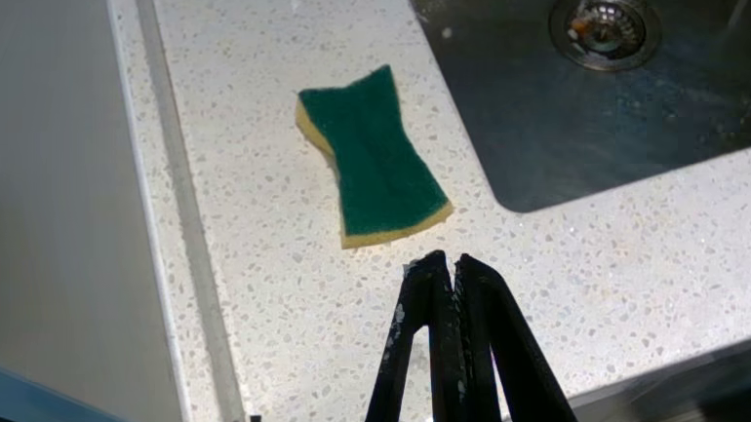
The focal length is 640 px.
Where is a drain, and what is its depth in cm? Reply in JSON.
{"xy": [603, 19], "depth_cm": 62.8}
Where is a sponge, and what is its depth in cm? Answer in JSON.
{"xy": [394, 205], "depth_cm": 31.5}
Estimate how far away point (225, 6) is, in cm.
36.8
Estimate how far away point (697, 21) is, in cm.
62.4
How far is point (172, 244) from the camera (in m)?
0.28
